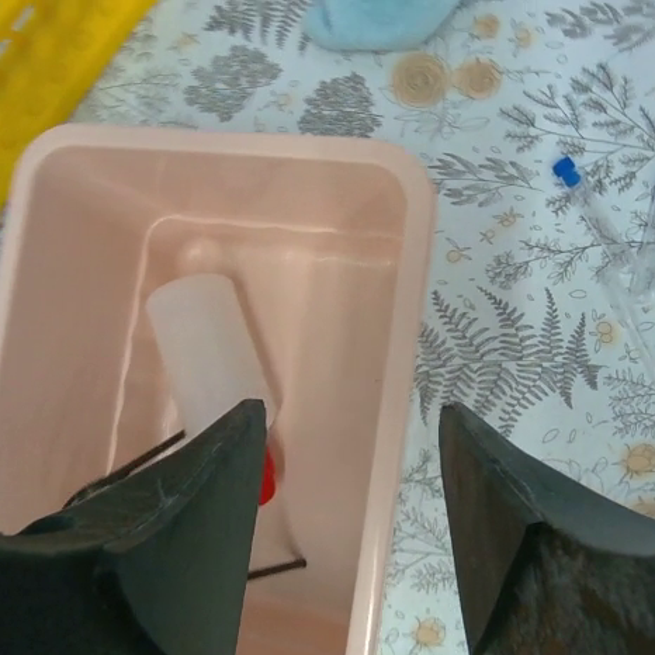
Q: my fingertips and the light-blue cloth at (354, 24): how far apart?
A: approx. 35.6cm
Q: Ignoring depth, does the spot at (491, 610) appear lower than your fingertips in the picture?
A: yes
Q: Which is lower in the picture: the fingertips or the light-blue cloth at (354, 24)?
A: the fingertips
